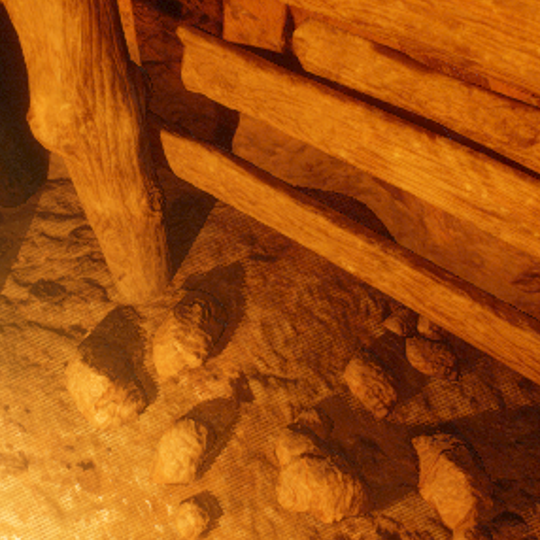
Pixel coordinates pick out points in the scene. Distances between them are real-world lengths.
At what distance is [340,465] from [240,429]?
1.57 ft

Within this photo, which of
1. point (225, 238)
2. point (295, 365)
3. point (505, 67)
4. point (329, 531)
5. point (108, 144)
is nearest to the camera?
point (505, 67)

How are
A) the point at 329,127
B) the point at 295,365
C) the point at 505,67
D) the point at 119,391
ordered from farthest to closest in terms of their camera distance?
1. the point at 295,365
2. the point at 119,391
3. the point at 329,127
4. the point at 505,67

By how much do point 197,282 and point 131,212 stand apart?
709mm

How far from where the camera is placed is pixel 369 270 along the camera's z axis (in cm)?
220

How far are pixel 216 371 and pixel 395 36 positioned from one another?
188cm

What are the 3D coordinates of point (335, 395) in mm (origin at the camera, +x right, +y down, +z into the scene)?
(286, 580, 2956)

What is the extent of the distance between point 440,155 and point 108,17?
1083mm

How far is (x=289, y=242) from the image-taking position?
3.17m

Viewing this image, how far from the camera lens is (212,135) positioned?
315cm

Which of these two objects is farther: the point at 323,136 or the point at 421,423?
the point at 421,423

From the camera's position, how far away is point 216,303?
9.62ft

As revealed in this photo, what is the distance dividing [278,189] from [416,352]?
1.21 metres

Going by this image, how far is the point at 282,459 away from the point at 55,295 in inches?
58.0

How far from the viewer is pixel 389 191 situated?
124 inches

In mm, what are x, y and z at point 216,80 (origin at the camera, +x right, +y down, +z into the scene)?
(-183, -630, 1949)

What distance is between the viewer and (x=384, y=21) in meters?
1.43

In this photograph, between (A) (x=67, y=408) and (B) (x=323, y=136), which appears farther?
(A) (x=67, y=408)

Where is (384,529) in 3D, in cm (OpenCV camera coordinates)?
(44, 104, 261)

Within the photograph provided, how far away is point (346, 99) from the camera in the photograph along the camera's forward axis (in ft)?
5.62

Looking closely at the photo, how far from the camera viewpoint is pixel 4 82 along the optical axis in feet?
10.3

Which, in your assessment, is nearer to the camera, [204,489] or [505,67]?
[505,67]

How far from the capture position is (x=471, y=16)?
1.30m
